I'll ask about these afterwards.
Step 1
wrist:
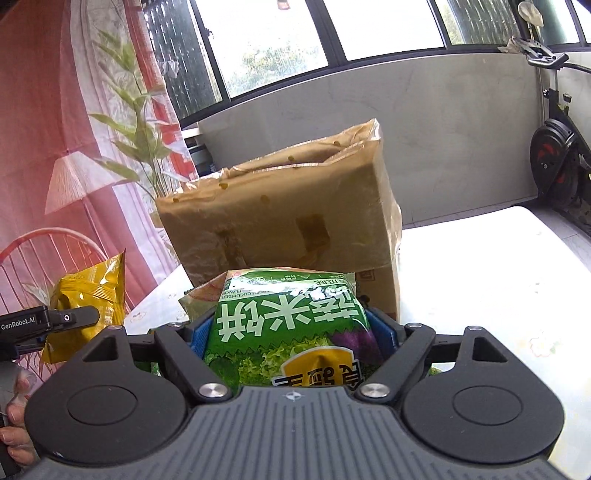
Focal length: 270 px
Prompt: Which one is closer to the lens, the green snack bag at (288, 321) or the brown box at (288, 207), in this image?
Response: green snack bag

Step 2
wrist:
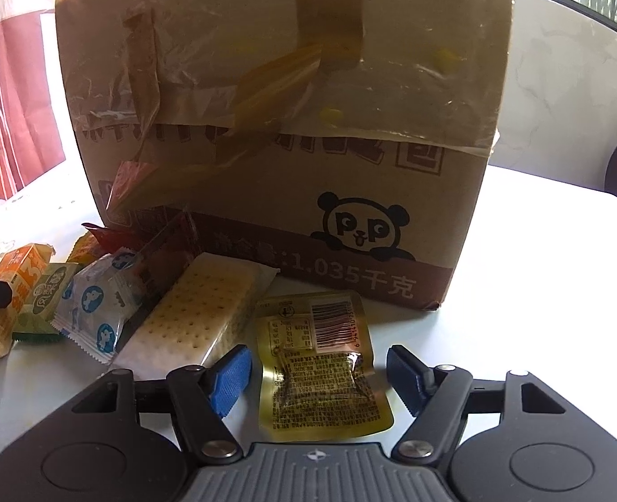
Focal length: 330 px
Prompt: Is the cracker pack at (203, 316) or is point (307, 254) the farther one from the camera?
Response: point (307, 254)

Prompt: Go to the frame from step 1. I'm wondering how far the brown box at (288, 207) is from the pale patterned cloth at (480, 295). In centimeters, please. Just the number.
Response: 28.0

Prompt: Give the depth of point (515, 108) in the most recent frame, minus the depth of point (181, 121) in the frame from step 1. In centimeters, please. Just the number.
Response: -42.0

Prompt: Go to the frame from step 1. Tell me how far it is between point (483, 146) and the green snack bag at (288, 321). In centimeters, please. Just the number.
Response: 176.9

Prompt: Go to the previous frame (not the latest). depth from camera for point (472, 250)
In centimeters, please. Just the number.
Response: 39.9

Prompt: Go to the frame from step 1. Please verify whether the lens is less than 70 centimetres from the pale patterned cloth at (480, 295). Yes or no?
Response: yes

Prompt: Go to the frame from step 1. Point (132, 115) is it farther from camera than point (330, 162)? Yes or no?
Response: yes

